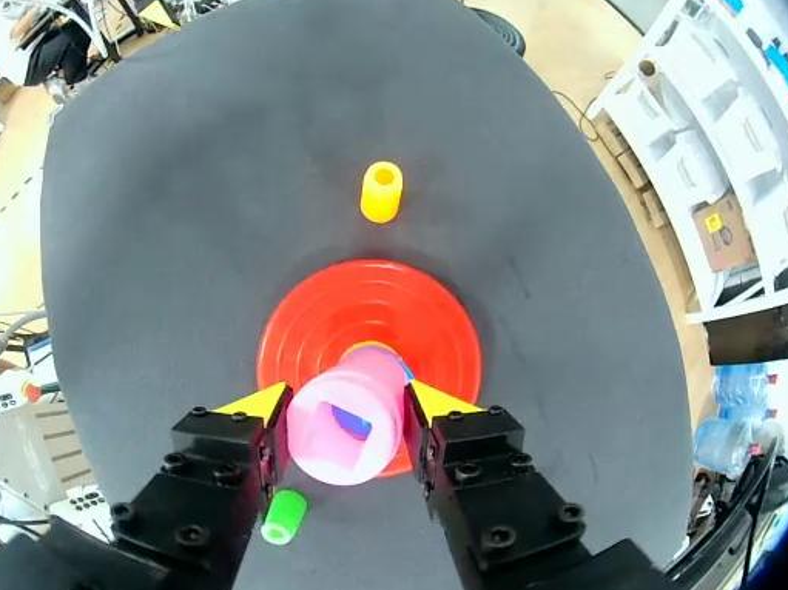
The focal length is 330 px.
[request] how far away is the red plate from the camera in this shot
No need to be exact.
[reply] The depth is 23cm.
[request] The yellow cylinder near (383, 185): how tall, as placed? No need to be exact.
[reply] I'd say 5cm.
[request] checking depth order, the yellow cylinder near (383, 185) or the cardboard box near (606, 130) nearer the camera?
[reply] the yellow cylinder
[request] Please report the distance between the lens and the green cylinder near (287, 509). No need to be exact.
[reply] Depth: 20cm.
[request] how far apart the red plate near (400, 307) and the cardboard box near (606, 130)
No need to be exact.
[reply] roughly 155cm
